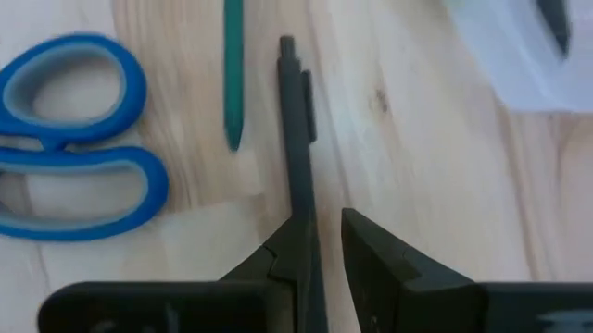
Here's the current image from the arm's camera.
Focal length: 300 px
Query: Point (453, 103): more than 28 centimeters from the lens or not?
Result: No
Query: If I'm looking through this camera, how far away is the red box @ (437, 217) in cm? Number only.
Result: No red box in view
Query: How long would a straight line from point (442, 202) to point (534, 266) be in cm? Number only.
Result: 5.5
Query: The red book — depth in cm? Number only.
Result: Not in this picture
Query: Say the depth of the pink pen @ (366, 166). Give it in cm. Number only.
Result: Can't see any pink pen
